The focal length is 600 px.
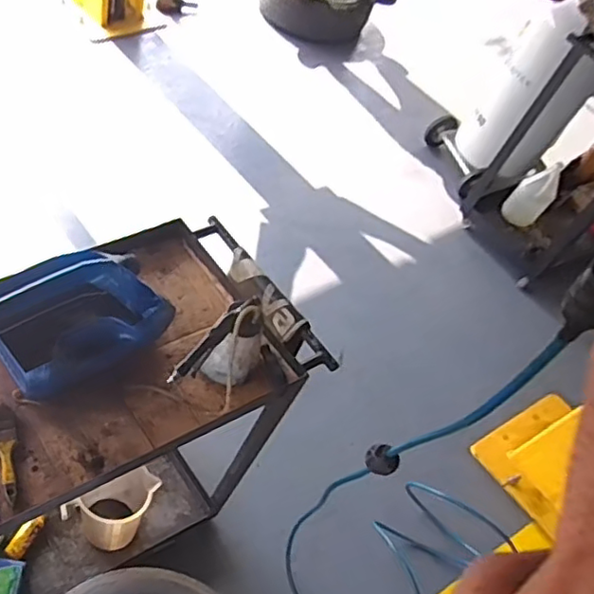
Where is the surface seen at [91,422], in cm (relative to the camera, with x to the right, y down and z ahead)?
(-35.7, 21.8, 97.5)

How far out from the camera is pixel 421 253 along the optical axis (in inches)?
108.03

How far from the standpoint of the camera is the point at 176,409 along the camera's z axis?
3.420 feet

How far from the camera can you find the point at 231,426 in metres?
1.683

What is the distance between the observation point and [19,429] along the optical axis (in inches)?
36.09

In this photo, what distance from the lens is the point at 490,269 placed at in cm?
281.3

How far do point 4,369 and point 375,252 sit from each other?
1.909 metres

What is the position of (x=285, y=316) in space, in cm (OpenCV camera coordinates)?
(-3.4, 5.1, 126.0)

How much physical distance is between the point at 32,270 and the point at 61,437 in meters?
0.328

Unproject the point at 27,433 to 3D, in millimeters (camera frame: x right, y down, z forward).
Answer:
(-455, 230, 920)

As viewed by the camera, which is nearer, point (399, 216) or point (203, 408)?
point (203, 408)

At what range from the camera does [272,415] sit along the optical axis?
1.271 metres

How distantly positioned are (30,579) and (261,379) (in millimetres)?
895

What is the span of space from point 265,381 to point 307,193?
177.3cm

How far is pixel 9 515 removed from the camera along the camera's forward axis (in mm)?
810

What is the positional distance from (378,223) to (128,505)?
5.513ft

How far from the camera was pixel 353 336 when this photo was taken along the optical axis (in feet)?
8.114

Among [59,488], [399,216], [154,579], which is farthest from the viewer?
[399,216]

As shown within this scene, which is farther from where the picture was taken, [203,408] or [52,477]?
[203,408]

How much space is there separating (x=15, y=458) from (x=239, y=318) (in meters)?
0.438

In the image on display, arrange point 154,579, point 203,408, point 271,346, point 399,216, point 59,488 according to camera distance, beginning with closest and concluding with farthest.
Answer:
point 59,488
point 203,408
point 271,346
point 154,579
point 399,216

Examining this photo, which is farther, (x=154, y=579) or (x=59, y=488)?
(x=154, y=579)

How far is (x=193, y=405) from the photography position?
106.0 centimetres
